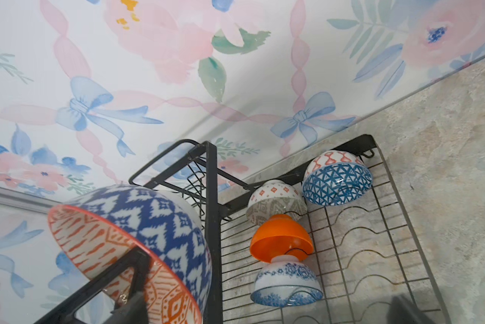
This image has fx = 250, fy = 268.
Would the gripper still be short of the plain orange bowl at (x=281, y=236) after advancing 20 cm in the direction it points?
yep
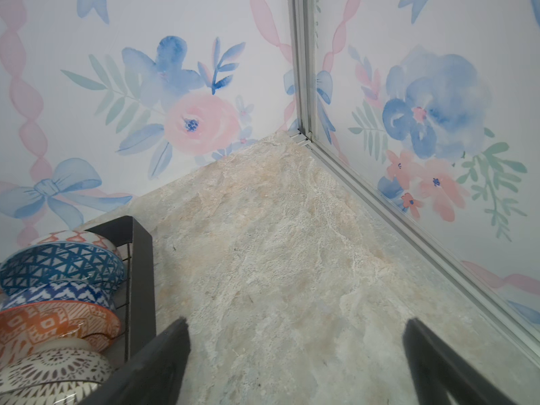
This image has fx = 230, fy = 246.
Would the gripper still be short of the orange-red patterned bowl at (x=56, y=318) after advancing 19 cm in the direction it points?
nope
